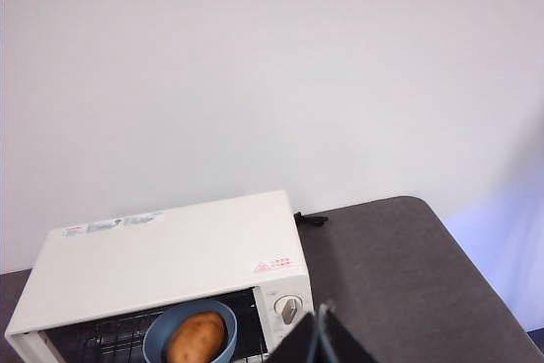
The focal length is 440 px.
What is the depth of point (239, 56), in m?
0.764
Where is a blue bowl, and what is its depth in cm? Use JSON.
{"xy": [163, 326], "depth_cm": 59.4}
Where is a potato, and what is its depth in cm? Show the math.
Pixel: (196, 341)
Edges: (169, 341), (223, 341)
Span in the image = 223 - 169 = 54 px
Physical span ≈ 6.8 cm
Depth = focal length · physical span / span in the image = 440 · 6.8 / 54 = 55.4 cm
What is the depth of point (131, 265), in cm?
58.5
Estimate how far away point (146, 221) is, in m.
0.663
